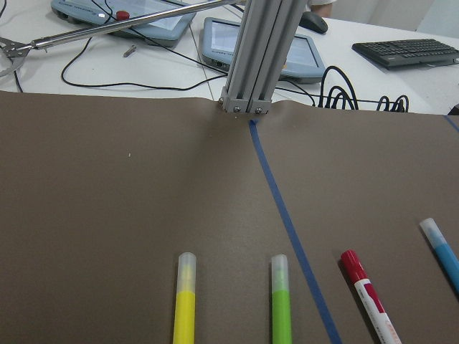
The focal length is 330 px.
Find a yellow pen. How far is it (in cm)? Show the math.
Position in the image: (183, 322)
Opposite edges: (175, 297), (194, 298)
Apparent span = √((194 - 175)² + (298 - 297)²) = 19 px
Actual span ≈ 1.5 cm
Depth = focal length × actual span / apparent span = 330 × 1.5 / 19 = 26.1 cm
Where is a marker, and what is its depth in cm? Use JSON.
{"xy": [383, 326], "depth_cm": 28.9}
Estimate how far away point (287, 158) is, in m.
0.43
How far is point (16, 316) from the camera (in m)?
0.24
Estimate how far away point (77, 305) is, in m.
0.26
